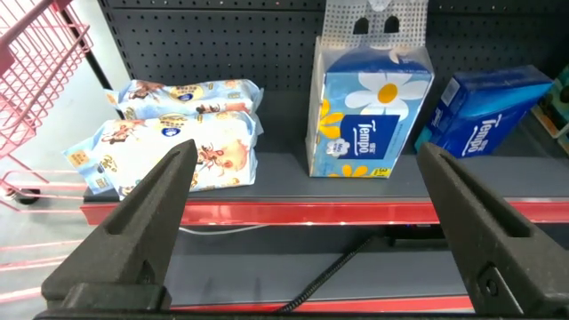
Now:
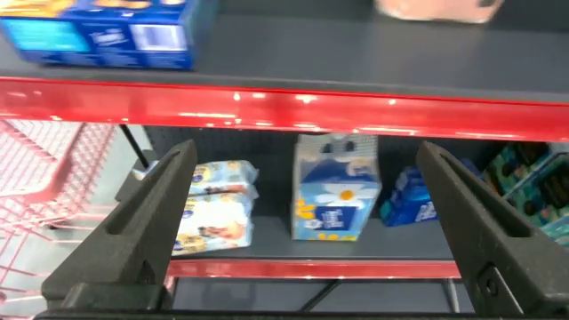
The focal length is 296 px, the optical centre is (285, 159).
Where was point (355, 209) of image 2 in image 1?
[395, 120]
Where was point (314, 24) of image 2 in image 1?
out of view
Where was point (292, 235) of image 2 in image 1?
[308, 171]
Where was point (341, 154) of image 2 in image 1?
[380, 37]
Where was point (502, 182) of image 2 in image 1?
[561, 111]
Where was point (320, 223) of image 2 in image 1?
[347, 146]
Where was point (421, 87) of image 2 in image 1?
out of view
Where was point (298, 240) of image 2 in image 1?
[316, 177]
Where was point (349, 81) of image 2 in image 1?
out of view
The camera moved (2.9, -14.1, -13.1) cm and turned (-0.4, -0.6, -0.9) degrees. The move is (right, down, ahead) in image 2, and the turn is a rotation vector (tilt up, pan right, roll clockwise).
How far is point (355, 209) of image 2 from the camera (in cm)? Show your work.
In image 1: (395, 120)
Lens distortion: small
Without the rotation = (395, 120) rotated by (0.4, 0.6, 0.9) degrees = (399, 120)
Shift in y = 120 - 209 = -89 px
Pixels from centre = 120 - 159 = -39 px
Depth = (focal length * move down - pixels from centre * move ahead) / shift = (296 * (-14.1) - (-39) * (-13.1)) / (-89) = (-4173.6 - 510.9) / (-89) = -4684.5 / (-89) = 52.6 cm
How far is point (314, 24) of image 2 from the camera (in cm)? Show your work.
In image 1: out of view, so can't triangulate
Depth by eye ~ 36.6 cm
